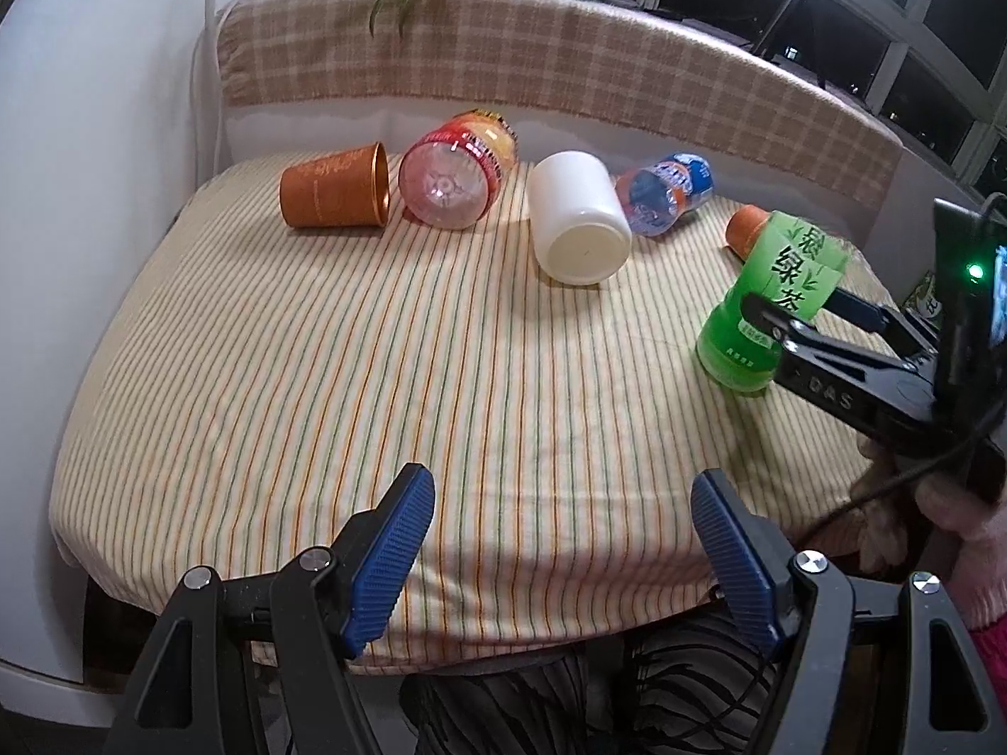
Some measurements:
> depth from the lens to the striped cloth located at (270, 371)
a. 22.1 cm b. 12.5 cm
a
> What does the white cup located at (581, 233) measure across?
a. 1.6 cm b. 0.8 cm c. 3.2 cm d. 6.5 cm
d
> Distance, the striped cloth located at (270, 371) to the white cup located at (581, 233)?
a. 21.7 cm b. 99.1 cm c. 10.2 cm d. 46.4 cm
a
